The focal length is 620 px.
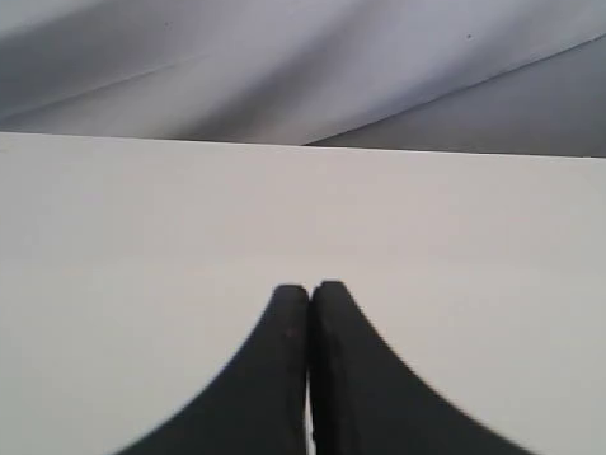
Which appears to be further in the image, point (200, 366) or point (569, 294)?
point (569, 294)

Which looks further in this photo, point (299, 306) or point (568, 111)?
point (568, 111)

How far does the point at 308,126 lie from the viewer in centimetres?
95.7

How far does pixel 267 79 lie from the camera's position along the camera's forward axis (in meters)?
0.919

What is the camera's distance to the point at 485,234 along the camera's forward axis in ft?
1.778

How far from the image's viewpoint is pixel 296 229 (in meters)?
0.550

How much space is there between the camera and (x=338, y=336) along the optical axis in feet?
0.312

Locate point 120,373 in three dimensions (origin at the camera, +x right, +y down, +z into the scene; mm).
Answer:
(-113, 90, 397)

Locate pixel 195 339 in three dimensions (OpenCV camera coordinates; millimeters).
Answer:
(-72, 74, 423)

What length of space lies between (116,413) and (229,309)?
0.109 meters

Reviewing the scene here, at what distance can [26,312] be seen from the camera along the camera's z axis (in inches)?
17.66

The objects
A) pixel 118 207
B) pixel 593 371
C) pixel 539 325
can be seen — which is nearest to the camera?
pixel 593 371

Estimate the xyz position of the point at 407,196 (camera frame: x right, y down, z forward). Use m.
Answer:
(0.101, -0.030, 0.606)

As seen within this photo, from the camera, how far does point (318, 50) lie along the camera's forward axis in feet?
2.937

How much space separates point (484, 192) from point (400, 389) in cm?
56.0

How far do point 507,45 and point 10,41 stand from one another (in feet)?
2.353

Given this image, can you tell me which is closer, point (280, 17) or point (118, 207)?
point (118, 207)

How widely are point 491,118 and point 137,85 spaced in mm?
537

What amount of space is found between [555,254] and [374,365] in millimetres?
470

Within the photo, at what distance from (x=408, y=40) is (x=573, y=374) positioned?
0.605 metres

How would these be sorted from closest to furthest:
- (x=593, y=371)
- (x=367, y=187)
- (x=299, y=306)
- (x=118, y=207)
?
(x=299, y=306) < (x=593, y=371) < (x=118, y=207) < (x=367, y=187)

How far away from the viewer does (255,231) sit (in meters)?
0.545

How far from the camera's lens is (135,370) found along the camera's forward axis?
39.9 cm
